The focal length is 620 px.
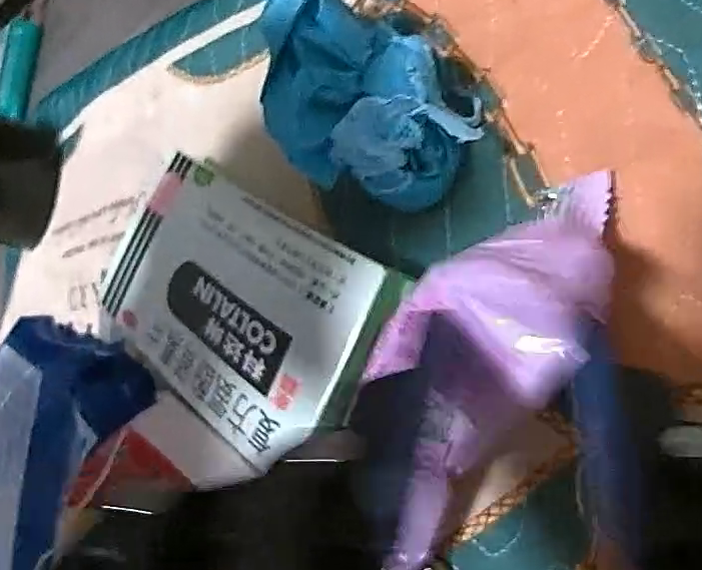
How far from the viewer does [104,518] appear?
8.0cm

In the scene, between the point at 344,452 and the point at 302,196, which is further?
the point at 302,196

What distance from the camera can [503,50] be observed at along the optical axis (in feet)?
0.533

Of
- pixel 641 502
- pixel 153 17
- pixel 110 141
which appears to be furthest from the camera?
pixel 153 17

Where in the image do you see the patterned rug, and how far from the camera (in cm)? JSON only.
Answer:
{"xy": [642, 36], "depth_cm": 13.2}

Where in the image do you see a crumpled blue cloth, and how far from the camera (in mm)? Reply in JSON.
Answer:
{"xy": [362, 106], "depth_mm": 150}

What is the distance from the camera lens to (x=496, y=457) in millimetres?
155

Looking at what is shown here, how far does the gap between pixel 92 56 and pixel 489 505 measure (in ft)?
3.359

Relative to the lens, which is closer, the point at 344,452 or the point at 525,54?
the point at 344,452

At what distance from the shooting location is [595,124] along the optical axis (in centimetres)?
14.1

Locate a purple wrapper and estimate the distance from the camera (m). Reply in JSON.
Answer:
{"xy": [512, 307], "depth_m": 0.116}

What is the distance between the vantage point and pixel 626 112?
0.135 m

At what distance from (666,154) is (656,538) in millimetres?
94

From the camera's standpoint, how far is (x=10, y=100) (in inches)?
43.82

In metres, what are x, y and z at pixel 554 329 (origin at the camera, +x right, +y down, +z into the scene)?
(0.037, 0.009, 0.111)

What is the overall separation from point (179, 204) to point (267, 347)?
7.5 cm

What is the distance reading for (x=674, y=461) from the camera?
0.248 feet

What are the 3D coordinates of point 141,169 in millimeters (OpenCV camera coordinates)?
(-105, -52, 289)

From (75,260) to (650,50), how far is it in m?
0.313

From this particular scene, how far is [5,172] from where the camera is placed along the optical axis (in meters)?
0.337

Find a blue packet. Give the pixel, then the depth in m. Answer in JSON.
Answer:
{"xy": [31, 437], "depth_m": 0.214}
